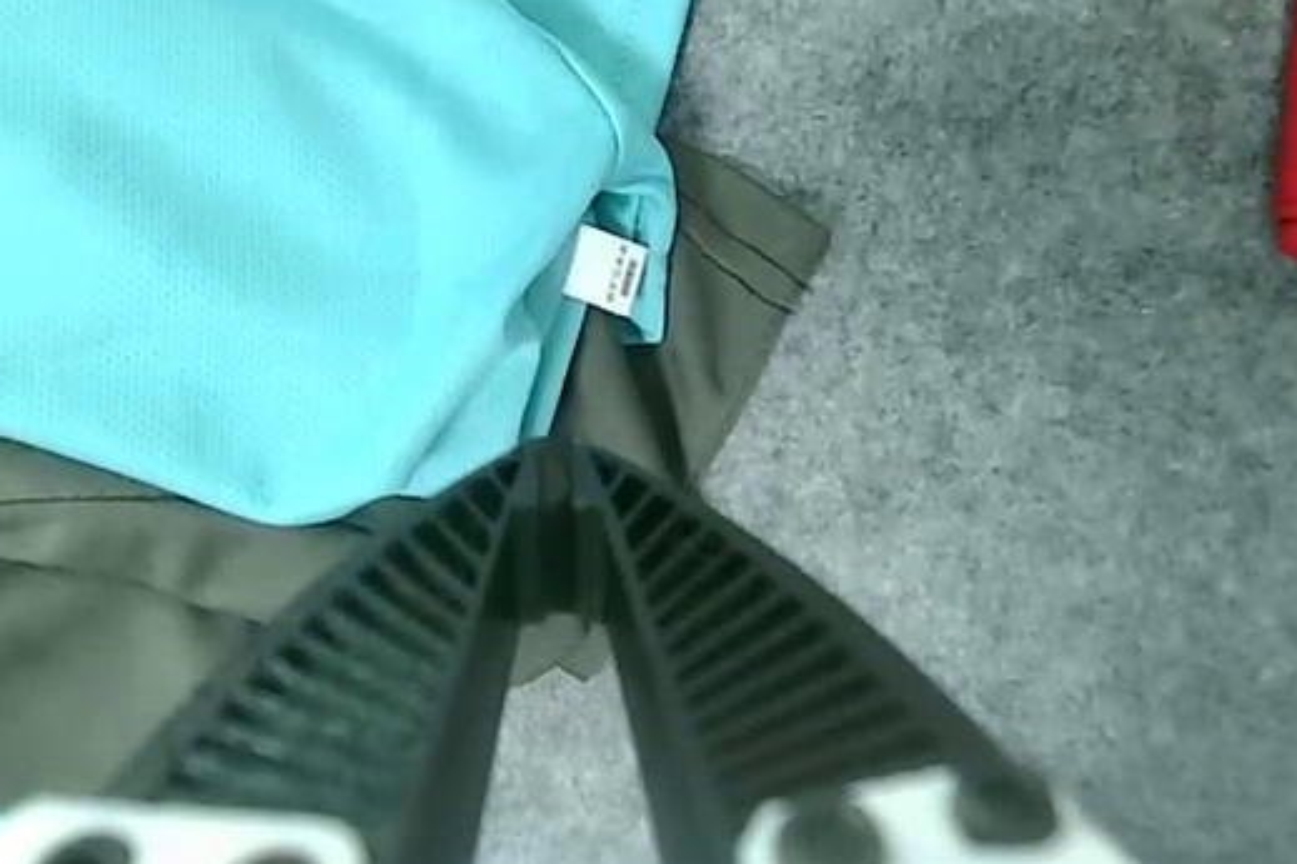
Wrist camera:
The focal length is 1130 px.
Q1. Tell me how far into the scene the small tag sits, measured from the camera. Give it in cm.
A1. 19.8 centimeters.

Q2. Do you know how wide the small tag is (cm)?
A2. 1.3 centimeters.

